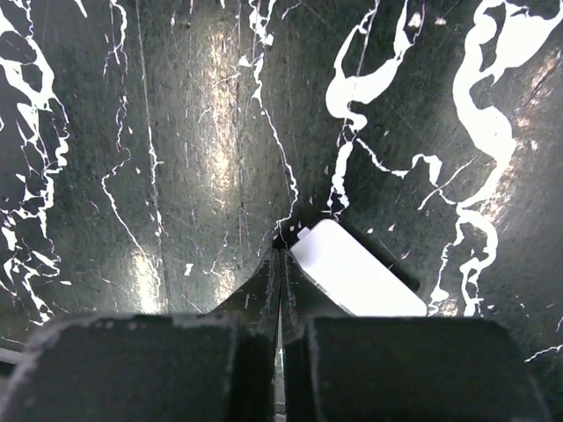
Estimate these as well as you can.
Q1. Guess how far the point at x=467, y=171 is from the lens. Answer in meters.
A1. About 0.120 m

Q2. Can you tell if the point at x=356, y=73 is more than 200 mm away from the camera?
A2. No

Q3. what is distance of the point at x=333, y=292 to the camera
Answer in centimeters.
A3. About 15.1 cm

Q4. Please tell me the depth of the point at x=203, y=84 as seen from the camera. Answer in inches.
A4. About 4.8 in

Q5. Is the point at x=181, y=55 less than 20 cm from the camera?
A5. Yes

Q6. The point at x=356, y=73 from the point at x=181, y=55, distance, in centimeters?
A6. About 6.1 cm

